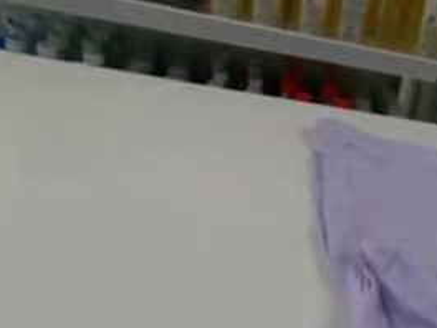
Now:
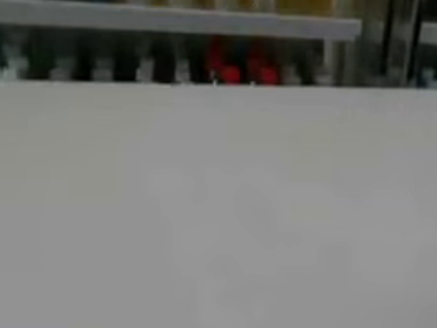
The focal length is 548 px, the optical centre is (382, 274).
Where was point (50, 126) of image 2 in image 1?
[89, 114]
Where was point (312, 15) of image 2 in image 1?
[395, 50]
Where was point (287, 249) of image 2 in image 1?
[339, 305]
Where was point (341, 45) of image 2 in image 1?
[420, 85]
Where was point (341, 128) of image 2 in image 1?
[421, 166]
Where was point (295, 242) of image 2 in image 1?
[351, 297]
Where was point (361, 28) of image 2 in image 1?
out of view
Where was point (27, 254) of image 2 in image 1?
[10, 260]
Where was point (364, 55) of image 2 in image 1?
out of view
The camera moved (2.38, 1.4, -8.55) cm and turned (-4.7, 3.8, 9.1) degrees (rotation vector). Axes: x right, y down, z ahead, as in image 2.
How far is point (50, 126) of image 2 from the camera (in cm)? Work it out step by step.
In image 1: (89, 114)
Lens distortion: small
Corrected for the turn = (89, 114) rotated by (4.7, -3.8, -9.1) degrees = (5, 112)
Disparity in x = 5 - 50 = -45 px
Pixels from centre = 5 - 382 = -377 px
Depth = (focal length * move right - pixels from centre * move ahead) / disparity = (548 * 2.38 - (-377) * (-8.55)) / (-45) = (1304.24 - 3223.35) / (-45) = -1919.11 / (-45) = 42.6 cm
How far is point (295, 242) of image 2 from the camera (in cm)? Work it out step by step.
In image 1: (351, 297)
Lens distortion: small
Corrected for the turn = (351, 297) rotated by (4.7, -3.8, -9.1) degrees = (315, 260)
Disparity in x = 315 - 295 = 20 px
Pixels from centre = 315 - 382 = -67 px
Depth = (focal length * move right - pixels from centre * move ahead) / disparity = (548 * 2.38 - (-67) * (-8.55)) / 20 = (1304.24 - 572.85) / 20 = 731.39 / 20 = 36.6 cm
